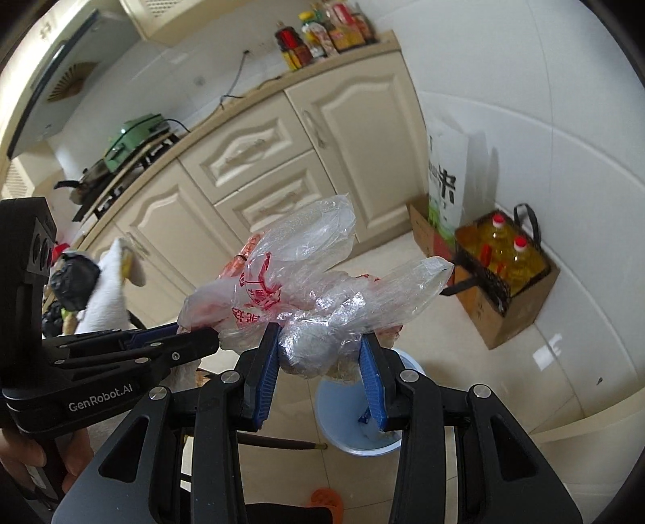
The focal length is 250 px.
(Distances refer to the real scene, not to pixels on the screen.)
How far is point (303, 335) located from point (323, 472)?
0.709 m
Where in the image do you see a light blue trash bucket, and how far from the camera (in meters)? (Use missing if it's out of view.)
(358, 427), 0.543 m
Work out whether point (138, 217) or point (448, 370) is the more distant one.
point (138, 217)
